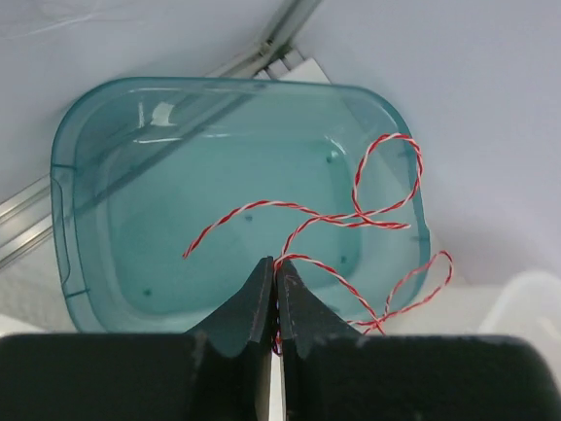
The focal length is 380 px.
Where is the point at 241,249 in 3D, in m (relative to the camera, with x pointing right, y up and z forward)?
(-0.048, -0.045, 0.433)

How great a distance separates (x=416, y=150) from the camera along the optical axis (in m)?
0.447

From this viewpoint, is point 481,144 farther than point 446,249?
No

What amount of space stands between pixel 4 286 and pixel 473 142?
0.501m

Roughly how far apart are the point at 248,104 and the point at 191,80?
0.396ft

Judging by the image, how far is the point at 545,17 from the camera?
310 millimetres

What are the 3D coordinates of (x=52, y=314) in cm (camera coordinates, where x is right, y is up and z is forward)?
(-21.8, -9.9, 34.6)

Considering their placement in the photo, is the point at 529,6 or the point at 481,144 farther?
the point at 481,144

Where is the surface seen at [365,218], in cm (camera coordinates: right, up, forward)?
(10.8, -1.1, 49.8)

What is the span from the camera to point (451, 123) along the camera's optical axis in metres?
0.434

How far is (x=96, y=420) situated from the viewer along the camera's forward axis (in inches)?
1.09

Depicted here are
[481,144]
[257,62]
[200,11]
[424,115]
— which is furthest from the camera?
[257,62]

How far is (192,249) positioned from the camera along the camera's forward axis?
1.344 feet

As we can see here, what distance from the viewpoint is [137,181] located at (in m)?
0.400

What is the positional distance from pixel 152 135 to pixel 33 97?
0.466ft

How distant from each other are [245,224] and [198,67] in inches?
7.19

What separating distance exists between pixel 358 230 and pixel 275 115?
183 mm

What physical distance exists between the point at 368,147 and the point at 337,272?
16.9 cm

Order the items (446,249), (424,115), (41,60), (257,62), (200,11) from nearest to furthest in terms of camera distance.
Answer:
(41,60) → (200,11) → (424,115) → (257,62) → (446,249)

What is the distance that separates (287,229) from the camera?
0.459 meters

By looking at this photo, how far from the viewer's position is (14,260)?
34.6cm

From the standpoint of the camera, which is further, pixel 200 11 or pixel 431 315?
pixel 431 315

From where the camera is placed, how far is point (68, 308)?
0.285m
